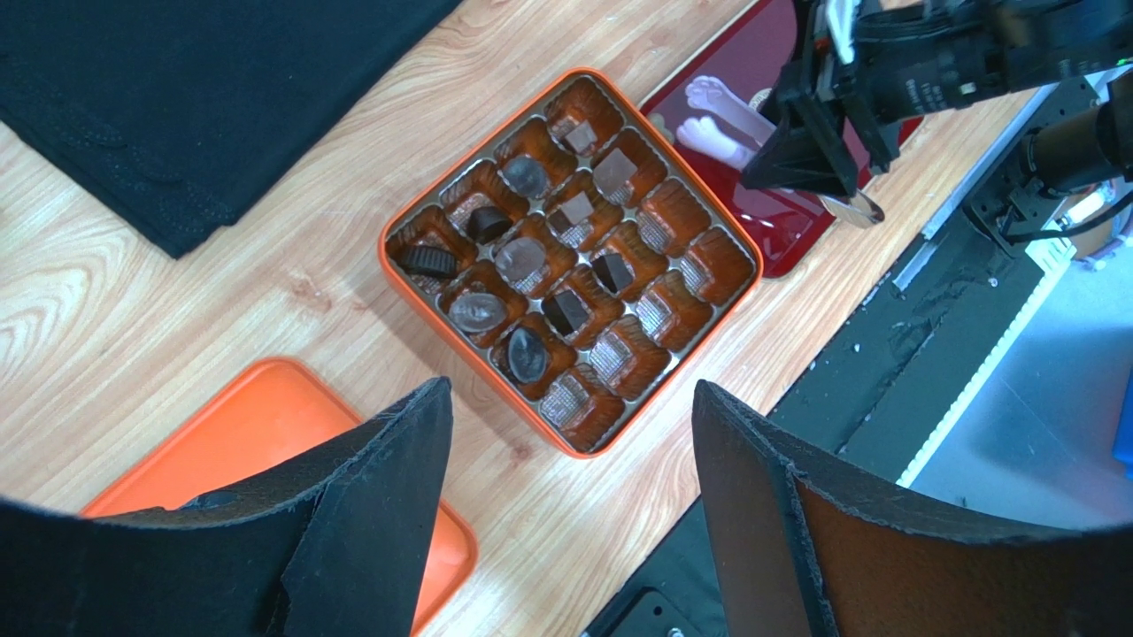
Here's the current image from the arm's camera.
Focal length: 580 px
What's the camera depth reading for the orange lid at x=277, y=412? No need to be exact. 35 cm, roughly.
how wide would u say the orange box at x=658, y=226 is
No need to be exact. I'd say 19 cm.
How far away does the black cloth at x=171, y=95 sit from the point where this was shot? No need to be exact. The depth is 34 cm.
